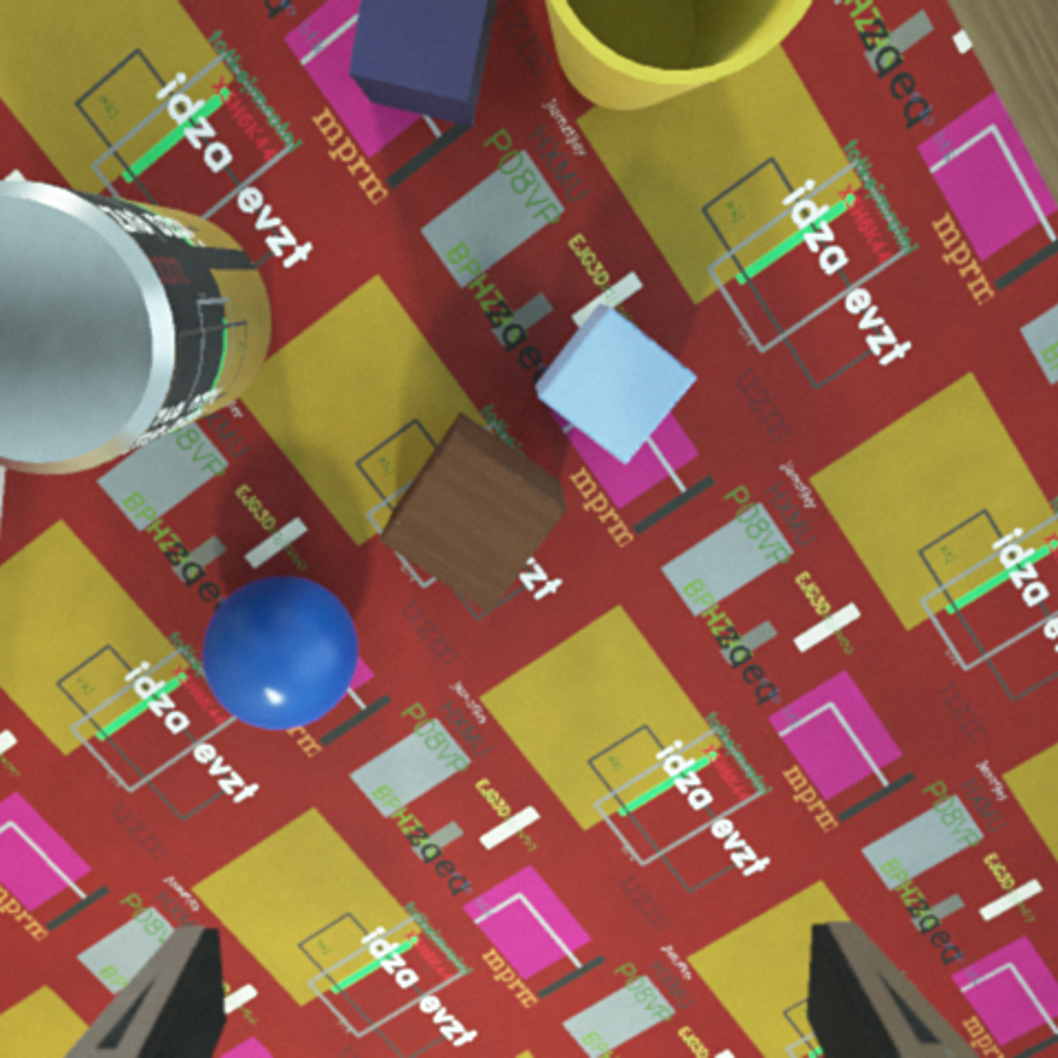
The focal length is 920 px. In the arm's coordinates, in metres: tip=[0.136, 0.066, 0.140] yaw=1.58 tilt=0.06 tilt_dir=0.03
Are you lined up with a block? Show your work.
Block: at (474, 514)
Going straight down, the gripper lands at: (508, 541)
Gap right in the picture ~ -0.011 m
Gap up in the picture ~ 0.010 m
Picture right, in the arm's axes = (cos(yaw), sin(yaw)) = (cos(1.58), sin(1.58)) = (-0.009, 1.000)
Picture up, in the arm's axes = (-sin(yaw), cos(yaw)) = (-1.000, -0.009)
Move = gap right * picture right + gap up * picture up = -0.011 * (-0.009, 1.000) + 0.010 * (-1.000, -0.009) = (-0.010, -0.011) m
Target = tip + move = (0.136, 0.066) + (-0.010, -0.011) = (0.126, 0.055) m
Distance to move = sqrt((-0.010)**2 + (-0.011)**2) = 0.015 m
Lined up (within 0.02 m)? 0.015 < 0.02, so yes
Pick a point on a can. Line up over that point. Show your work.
Can: at (69, 322)
Going straight down, the gripper lands at: (508, 541)
Gap right in the picture ~ -0.110 m
Gap up in the picture ~ 0.078 m
Picture right, in the arm's axes = (cos(yaw), sin(yaw)) = (cos(1.58), sin(1.58)) = (-0.009, 1.000)
Picture up, in the arm's axes = (-sin(yaw), cos(yaw)) = (-1.000, -0.009)
Move = gap right * picture right + gap up * picture up = -0.110 * (-0.009, 1.000) + 0.078 * (-1.000, -0.009) = (-0.077, -0.111) m
Target = tip + move = (0.136, 0.066) + (-0.077, -0.111) = (0.059, -0.045) m
Distance to move = sqrt((-0.077)**2 + (-0.111)**2) = 0.135 m
Already lined up (within 0.02 m)? 0.135 >= 0.02, so no
